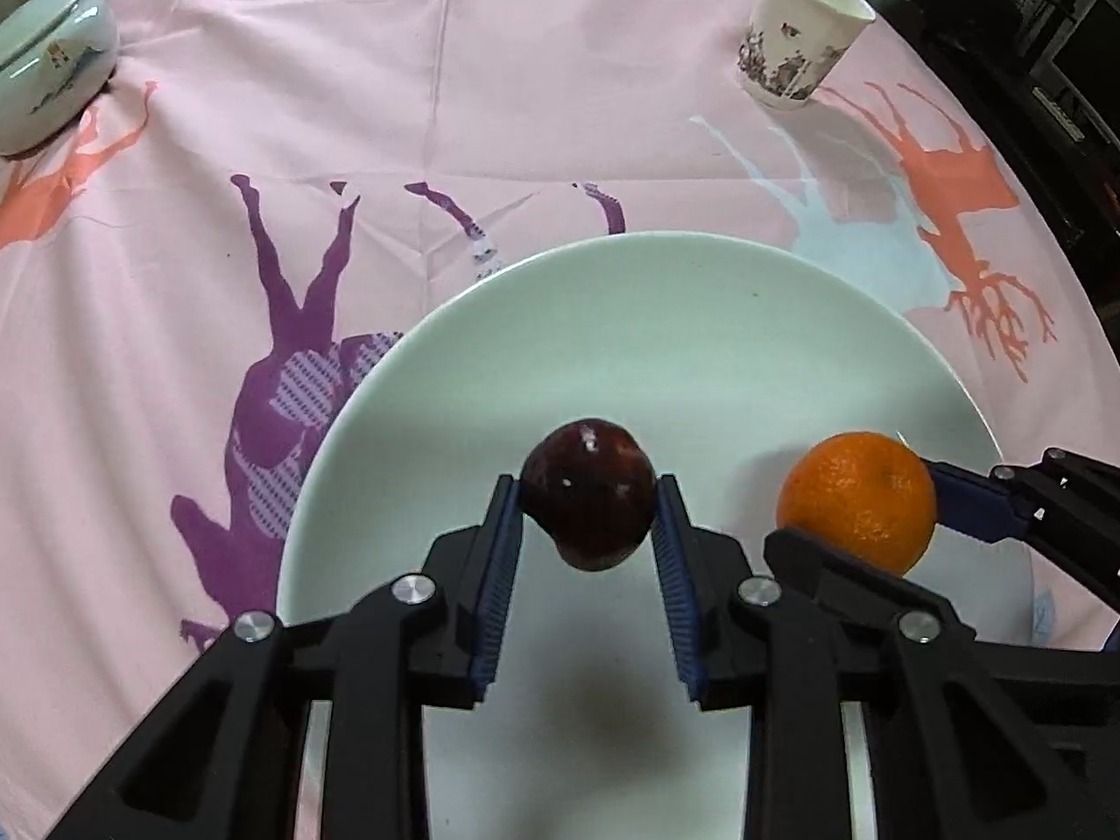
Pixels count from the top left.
What does the dark red plum at pixel (588, 501) measure across? Tell me briefly.
Around 3 cm across.
Of the round pale-green ceramic plate at pixel (672, 340) and the dark red plum at pixel (588, 501), which sits deeper in the scene? Tell me briefly.
the round pale-green ceramic plate
